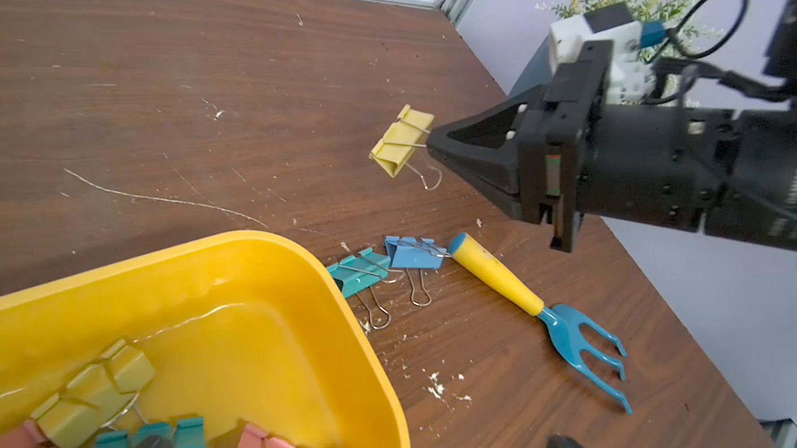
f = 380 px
in-hand camera vertical offset from the gripper axis to the yellow clip seen at 400,140 = 10 mm up
the yellow clip seen at 400,140 left/right of gripper = right
depth reading for the yellow clip seen at 400,140 = 292 mm
fingertips → the teal binder clip seen at 359,270 = 205 mm
